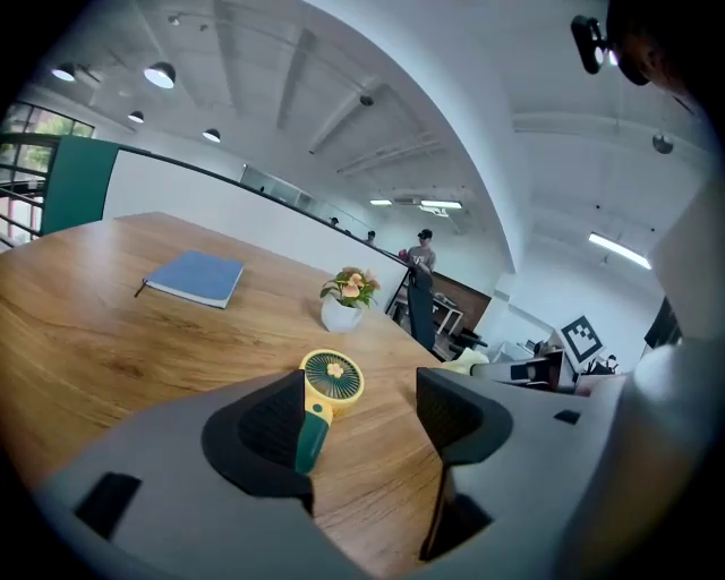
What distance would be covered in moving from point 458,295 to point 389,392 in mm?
4531

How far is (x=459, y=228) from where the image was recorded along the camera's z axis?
4314 mm

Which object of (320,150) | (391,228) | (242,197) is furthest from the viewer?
(391,228)

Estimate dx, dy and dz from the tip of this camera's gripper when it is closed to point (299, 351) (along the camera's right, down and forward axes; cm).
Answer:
(-10.5, 4.4, 14.0)

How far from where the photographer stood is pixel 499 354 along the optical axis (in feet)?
9.648

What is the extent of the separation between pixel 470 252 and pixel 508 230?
6.716 ft

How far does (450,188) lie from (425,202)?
756 millimetres

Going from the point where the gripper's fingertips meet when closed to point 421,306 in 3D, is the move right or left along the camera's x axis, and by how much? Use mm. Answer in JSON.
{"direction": "right", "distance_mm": 434}

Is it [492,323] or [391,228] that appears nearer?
[492,323]

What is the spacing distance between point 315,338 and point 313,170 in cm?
582.0

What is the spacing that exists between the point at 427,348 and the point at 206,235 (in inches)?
55.64

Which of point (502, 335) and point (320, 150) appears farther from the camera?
point (320, 150)

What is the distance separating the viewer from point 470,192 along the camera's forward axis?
119.74 inches

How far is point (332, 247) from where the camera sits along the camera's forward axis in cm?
88.5

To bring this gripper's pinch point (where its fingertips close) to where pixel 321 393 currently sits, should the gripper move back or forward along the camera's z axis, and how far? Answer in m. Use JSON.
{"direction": "forward", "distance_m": 0.041}

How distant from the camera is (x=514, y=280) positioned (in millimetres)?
3156

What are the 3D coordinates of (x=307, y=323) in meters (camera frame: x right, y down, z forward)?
(-0.112, 0.071, 0.341)

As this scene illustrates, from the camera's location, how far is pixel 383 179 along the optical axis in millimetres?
4524

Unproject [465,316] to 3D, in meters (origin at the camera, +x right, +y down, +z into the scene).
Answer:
(2.527, 0.675, 3.813)

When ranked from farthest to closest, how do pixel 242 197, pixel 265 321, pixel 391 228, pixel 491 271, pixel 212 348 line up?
pixel 391 228
pixel 491 271
pixel 242 197
pixel 265 321
pixel 212 348

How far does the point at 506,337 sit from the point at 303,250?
427.8cm

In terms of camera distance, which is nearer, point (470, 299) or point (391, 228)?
point (470, 299)

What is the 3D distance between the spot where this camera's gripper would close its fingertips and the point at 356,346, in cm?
24.9

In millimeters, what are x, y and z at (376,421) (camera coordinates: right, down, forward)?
(19, 169, 186)

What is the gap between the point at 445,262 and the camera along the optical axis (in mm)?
4521

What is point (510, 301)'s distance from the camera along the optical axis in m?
3.133

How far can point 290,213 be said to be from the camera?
0.718m
